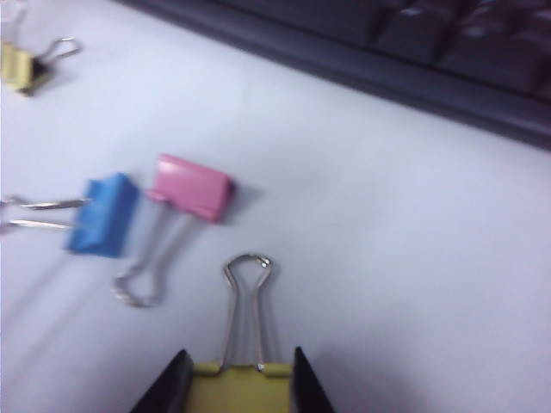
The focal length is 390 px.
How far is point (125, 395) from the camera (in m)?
0.105
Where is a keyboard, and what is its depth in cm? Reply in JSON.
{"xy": [469, 60], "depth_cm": 13.5}
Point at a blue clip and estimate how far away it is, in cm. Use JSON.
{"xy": [102, 224], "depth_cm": 12.0}
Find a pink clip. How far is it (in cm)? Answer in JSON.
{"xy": [194, 188], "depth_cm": 12.7}
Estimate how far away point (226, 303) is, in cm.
11.6
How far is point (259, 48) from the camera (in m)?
0.165
